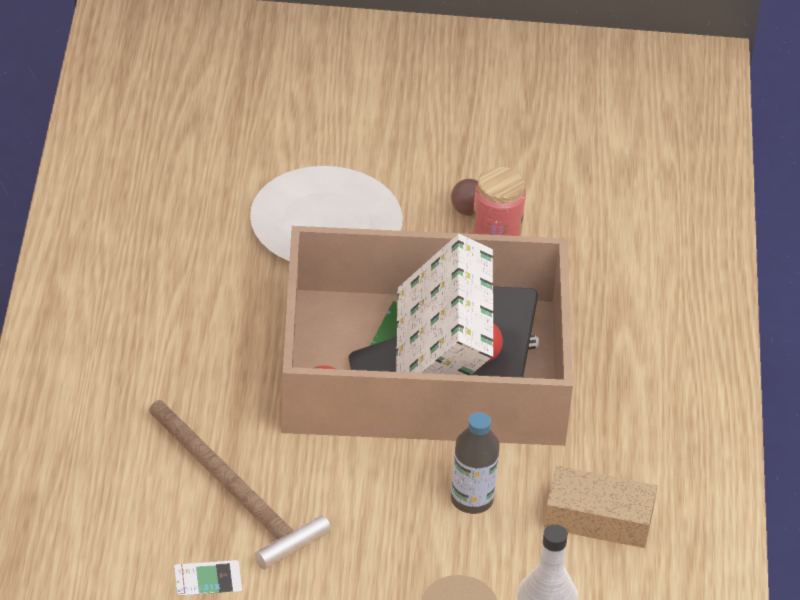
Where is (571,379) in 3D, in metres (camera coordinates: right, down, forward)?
(0.237, 0.110, 4.118)

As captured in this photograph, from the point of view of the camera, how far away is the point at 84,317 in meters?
4.329

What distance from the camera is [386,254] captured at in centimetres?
433.6

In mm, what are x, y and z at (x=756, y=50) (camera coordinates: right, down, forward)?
(709, -496, 5929)

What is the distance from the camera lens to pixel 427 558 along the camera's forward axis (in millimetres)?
4029

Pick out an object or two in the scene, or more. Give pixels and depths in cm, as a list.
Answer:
- plate (321, 204): 452.4 cm
- bottle (475, 466): 402.5 cm

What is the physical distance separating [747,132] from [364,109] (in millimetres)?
605

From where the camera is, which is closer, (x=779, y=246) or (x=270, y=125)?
(x=270, y=125)

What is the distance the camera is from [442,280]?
4198mm

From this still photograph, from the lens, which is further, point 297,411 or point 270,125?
point 270,125

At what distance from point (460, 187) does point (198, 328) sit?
1.541 ft

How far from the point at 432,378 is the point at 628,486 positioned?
0.307m

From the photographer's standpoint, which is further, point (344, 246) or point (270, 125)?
point (270, 125)

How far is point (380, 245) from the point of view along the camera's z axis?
170.23 inches

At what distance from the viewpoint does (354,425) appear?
4.169 meters

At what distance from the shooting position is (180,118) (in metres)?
4.657

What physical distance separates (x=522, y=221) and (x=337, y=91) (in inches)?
18.12

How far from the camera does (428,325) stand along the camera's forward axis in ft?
13.720
